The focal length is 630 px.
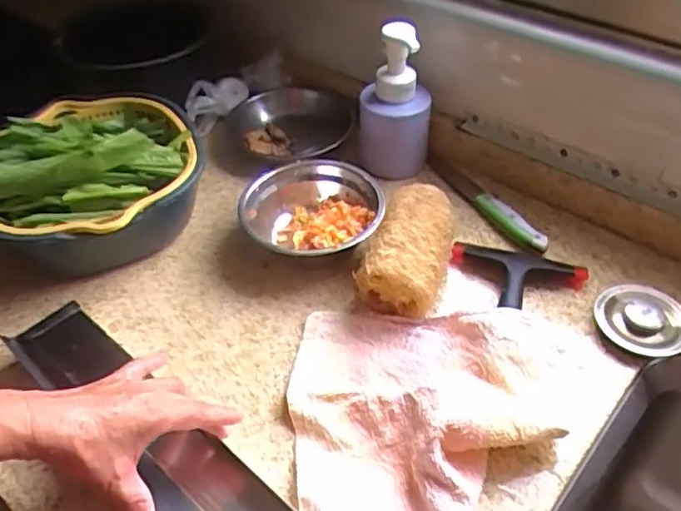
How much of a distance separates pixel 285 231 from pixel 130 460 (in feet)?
1.06

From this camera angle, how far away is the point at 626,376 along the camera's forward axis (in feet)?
1.82

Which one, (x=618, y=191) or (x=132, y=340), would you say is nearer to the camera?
(x=132, y=340)

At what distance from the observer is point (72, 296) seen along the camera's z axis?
2.067ft

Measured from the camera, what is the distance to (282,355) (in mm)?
577

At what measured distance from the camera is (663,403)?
594 millimetres

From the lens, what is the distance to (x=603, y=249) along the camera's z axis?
2.162ft

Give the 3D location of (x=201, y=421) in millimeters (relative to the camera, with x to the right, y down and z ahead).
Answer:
(-102, 122, 458)

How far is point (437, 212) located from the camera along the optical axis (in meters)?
0.62

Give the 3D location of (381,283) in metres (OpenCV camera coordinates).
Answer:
(0.038, 0.026, 0.574)

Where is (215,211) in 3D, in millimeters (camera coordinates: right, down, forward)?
(-147, -51, 735)

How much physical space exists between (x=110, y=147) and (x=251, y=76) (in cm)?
30.5

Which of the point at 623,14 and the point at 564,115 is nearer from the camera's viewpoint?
the point at 564,115

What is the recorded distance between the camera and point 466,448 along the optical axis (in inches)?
18.80

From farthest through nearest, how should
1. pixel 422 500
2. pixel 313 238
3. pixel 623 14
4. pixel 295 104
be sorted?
pixel 623 14, pixel 295 104, pixel 313 238, pixel 422 500

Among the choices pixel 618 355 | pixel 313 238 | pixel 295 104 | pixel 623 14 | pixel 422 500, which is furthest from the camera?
pixel 623 14

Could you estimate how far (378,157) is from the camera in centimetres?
74.3

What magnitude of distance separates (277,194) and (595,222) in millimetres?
352

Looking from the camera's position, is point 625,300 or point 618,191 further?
point 618,191

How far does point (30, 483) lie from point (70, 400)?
137mm

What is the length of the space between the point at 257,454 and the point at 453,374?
181 millimetres

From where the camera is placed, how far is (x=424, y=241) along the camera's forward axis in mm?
587

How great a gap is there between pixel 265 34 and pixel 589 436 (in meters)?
0.62
